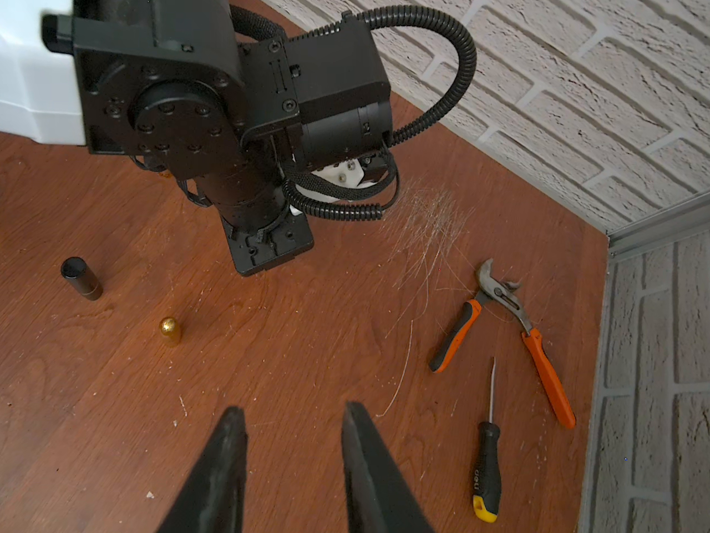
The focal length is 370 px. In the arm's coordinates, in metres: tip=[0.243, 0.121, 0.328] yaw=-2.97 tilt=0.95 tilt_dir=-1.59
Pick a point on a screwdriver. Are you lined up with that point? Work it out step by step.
Screwdriver: pixel (487, 465)
Spot straight below the gripper: (218, 419)
Offset right in the image ≈ 0.289 m
Offset up in the image ≈ -0.039 m
Image right, in the arm's axes = (cos(yaw), sin(yaw)) = (cos(-2.97), sin(-2.97)) = (-0.985, -0.171)
Image up, in the arm's axes = (-sin(yaw), cos(yaw)) = (0.171, -0.985)
Move = offset right × image right + offset up × image up = 0.289 × (-0.985, -0.171) + (-0.039) × (0.171, -0.985) = (-0.291, -0.011) m
Target = tip + move = (0.243, 0.121) + (-0.291, -0.011) = (-0.048, 0.110) m
Length of the move = √((-0.291)² + (-0.011)²) = 0.291 m
Lined up (within 0.02 m)? 0.291 ≥ 0.02, so no
